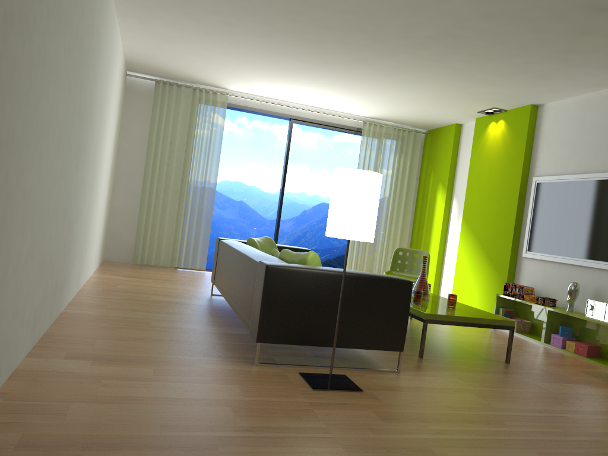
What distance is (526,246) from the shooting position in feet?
19.9

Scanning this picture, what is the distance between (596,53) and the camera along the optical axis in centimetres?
441

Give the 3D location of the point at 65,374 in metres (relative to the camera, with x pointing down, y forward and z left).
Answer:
(0.73, 2.63, 1.19)

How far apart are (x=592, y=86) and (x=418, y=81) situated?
1740mm

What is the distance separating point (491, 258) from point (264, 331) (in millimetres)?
4218

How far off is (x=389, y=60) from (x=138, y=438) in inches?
172

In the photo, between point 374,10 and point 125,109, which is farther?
point 125,109

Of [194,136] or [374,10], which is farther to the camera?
[194,136]

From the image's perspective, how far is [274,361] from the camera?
11.1ft

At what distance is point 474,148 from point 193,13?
166 inches

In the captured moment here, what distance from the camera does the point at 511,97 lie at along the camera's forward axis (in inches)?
237

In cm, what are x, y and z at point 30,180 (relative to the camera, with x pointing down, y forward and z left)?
(-22, 242, 126)

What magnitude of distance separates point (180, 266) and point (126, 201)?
1179mm

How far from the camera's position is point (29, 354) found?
2.87 meters

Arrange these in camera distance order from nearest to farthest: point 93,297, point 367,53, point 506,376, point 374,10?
point 506,376 < point 374,10 < point 93,297 < point 367,53

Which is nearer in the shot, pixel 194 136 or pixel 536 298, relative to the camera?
pixel 536 298

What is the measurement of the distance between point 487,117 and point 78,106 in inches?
209

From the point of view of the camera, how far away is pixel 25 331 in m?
2.75

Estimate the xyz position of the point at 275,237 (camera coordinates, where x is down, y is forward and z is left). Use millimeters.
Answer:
(140, 8018, 429)

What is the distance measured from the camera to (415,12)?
4087mm

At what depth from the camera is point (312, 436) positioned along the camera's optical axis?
7.45 feet

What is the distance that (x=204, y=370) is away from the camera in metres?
2.99

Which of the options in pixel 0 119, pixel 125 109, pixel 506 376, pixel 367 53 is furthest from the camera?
pixel 125 109
